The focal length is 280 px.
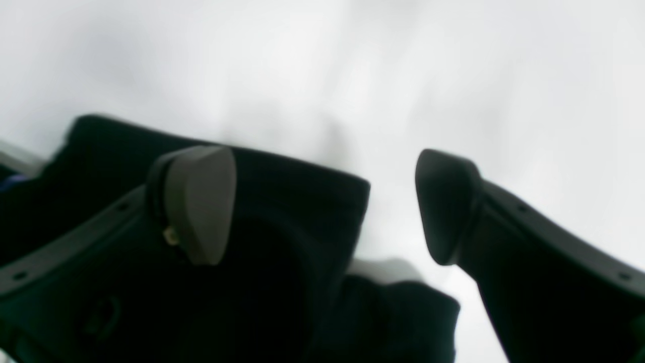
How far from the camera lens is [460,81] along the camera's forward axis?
19.4cm

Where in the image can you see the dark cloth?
[281, 242]

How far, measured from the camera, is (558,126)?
0.198 meters

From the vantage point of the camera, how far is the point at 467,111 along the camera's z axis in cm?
19.5

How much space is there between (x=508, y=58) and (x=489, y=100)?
3.2 centimetres

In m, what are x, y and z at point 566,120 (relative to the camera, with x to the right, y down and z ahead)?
(0.177, -0.045, 0.198)

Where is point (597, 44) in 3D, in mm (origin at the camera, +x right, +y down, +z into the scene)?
(199, -99, 196)

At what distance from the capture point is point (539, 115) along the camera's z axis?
0.197m

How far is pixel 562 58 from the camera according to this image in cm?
19.6

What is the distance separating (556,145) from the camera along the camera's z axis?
0.199 metres

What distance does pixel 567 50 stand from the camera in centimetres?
19.5

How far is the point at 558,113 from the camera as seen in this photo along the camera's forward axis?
198mm
